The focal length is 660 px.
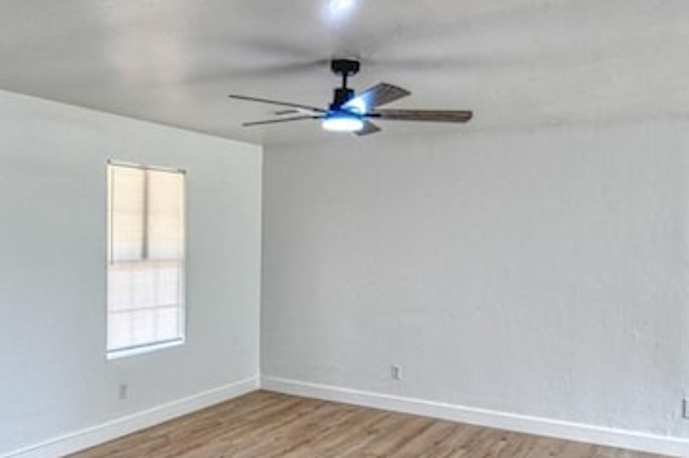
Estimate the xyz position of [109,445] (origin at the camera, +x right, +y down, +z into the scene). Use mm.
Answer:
(-1767, 1628, 4802)

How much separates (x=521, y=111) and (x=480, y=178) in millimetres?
947

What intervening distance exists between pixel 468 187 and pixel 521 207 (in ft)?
1.53

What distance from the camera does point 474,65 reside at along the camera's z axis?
362 cm

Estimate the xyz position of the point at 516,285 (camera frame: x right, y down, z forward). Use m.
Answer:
(1.39, 0.47, 5.68)

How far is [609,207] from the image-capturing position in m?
5.38

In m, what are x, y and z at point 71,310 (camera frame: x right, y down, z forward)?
(-1.98, 0.59, 4.61)

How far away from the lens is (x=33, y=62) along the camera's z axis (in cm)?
339

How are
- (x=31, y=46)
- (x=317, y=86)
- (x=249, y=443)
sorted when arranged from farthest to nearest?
(x=249, y=443) > (x=317, y=86) > (x=31, y=46)

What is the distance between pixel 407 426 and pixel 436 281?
1.27 m

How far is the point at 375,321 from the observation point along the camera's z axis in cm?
623

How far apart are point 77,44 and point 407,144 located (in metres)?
3.49

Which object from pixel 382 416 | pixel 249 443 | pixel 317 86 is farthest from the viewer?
pixel 382 416

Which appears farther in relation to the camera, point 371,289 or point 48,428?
point 371,289

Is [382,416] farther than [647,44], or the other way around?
[382,416]

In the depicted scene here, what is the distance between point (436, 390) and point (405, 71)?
3.25 metres

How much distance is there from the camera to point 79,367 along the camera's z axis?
4.67 m

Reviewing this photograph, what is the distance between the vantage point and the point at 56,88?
4.04 meters

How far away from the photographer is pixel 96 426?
15.7 ft

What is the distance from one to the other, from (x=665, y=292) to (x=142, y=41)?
4.17 meters

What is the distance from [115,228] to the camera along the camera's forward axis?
5116 mm

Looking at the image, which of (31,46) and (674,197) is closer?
(31,46)

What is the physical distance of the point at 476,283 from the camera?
5817mm
